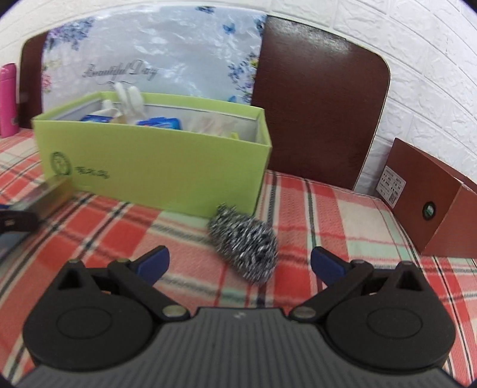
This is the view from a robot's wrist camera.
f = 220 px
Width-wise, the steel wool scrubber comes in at 0.043 m.
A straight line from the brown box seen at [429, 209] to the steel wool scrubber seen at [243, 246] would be 0.253 m long.
